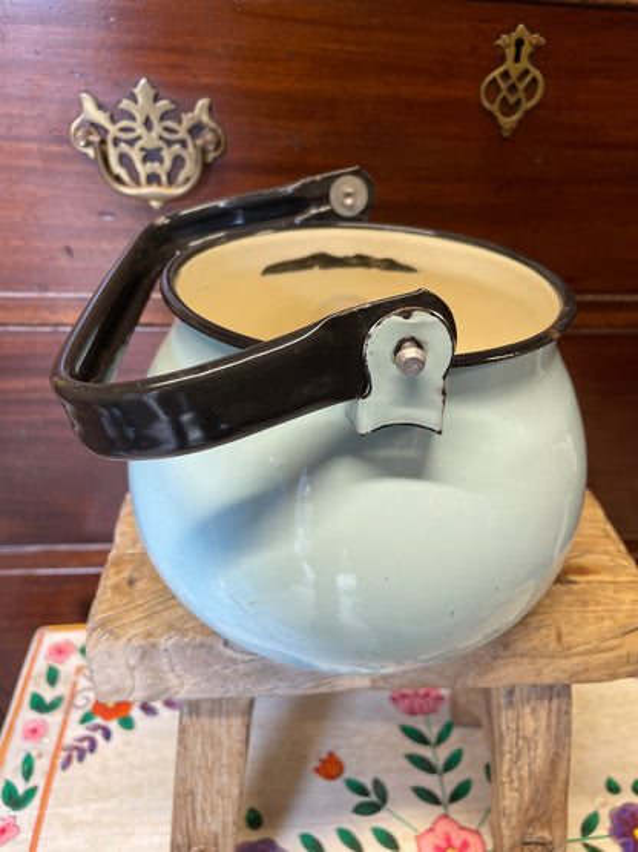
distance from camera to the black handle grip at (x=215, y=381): 43.4 centimetres
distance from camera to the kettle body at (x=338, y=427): 47.2 centimetres
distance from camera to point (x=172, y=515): 50.3 centimetres
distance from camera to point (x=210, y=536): 49.1 centimetres
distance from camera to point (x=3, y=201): 68.6 centimetres
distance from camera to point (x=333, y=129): 67.8 centimetres
